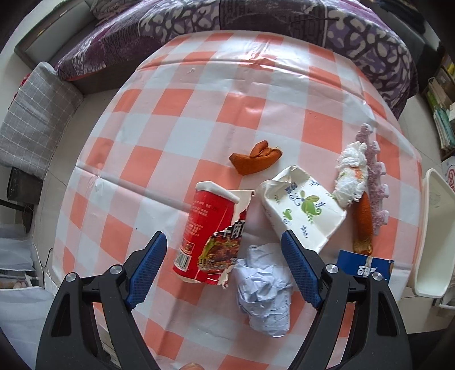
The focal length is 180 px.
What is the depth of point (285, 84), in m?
0.213
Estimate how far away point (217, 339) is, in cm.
14.8
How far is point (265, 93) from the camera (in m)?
0.218
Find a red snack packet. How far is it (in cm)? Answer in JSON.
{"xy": [206, 257], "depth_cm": 13.3}
